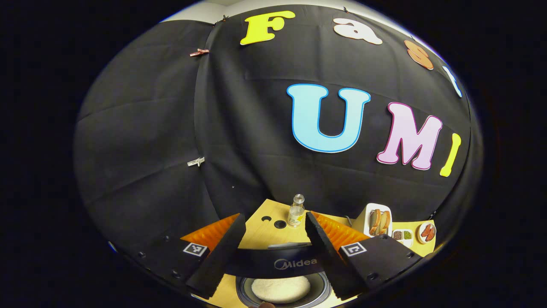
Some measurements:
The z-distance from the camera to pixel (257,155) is 61.6 cm.
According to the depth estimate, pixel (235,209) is 82.0 cm from the camera.
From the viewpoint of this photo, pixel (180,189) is 59.2 cm away.
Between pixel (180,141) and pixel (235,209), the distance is 58.5 cm.
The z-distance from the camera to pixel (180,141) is 57.1 cm.
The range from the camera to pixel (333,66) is 36.9 cm.
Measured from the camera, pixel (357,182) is 49.5 cm away.
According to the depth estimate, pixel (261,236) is 47.5 cm from the camera.
